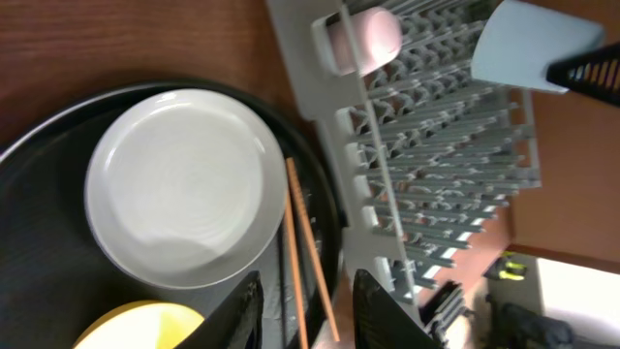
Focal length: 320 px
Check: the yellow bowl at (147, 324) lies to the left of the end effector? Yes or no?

Yes

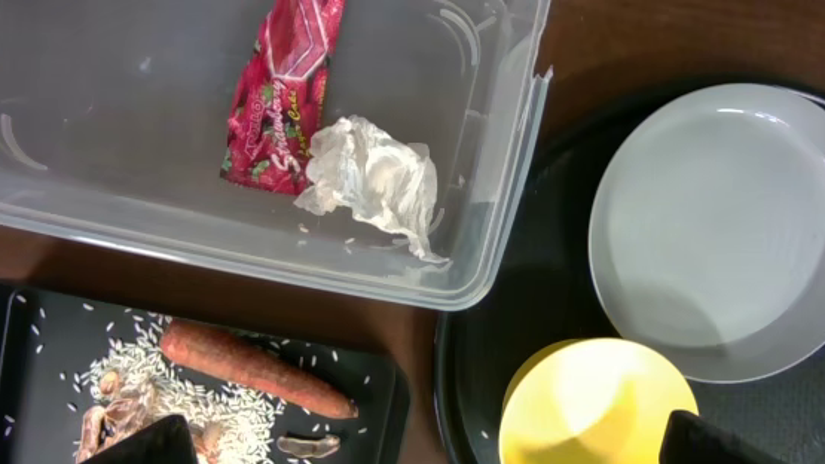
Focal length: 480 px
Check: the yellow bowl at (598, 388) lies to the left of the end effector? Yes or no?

No

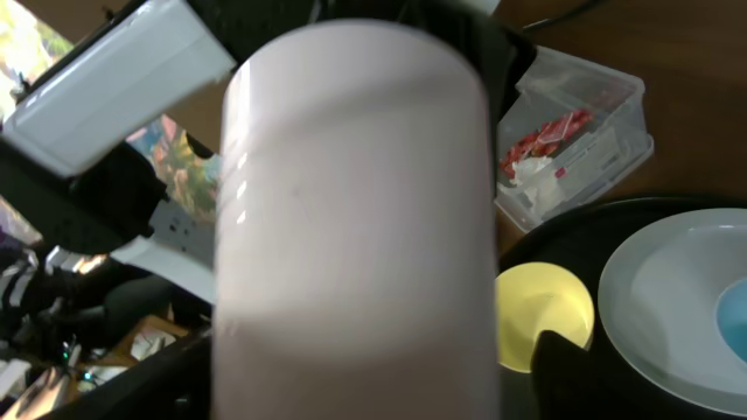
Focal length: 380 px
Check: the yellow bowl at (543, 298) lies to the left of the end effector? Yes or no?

No

